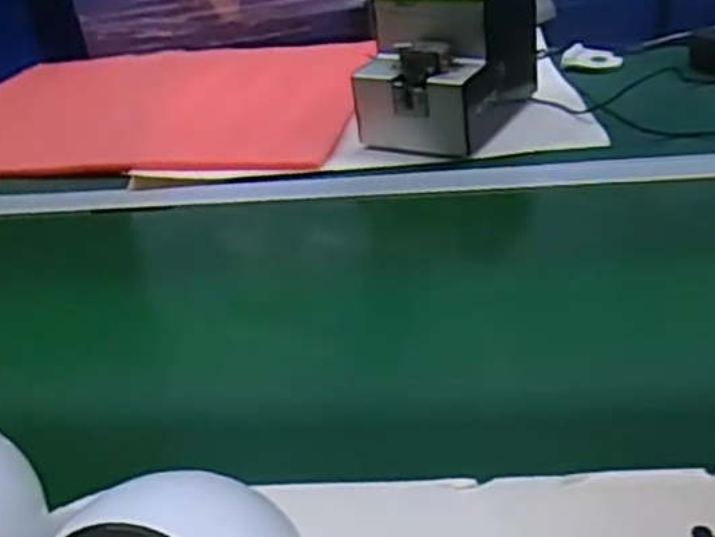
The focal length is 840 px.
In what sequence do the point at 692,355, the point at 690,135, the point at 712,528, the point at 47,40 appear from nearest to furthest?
the point at 712,528, the point at 690,135, the point at 692,355, the point at 47,40

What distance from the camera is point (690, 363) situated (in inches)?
45.27

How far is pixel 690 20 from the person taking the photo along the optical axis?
116.1 cm

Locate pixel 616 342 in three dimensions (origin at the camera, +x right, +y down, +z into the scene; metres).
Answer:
(0.374, 0.106, 1.205)

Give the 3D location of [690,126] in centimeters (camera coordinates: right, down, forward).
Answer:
(33.3, -14.2, 83.7)

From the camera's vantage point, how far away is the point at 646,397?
118.6cm

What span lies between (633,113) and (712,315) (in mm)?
394

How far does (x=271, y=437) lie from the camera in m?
1.34

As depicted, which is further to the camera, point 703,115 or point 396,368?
point 396,368

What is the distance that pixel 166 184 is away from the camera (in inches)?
34.52

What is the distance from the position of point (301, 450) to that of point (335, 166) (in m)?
0.64

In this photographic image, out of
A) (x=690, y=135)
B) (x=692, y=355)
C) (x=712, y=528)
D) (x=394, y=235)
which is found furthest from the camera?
(x=394, y=235)

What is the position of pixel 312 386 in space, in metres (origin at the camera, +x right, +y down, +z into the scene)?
(-0.072, 0.188, 1.346)

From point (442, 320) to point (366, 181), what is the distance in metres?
0.48

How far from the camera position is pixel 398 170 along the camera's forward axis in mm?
842

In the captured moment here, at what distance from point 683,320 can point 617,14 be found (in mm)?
432

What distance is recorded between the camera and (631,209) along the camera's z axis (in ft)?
3.85

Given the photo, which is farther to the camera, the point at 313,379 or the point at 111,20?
the point at 313,379

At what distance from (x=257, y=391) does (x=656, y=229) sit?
0.65 m

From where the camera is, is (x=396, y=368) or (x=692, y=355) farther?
(x=396, y=368)

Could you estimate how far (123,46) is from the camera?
122.3 cm

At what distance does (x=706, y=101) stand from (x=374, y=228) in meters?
0.55

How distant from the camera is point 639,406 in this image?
1.19 m
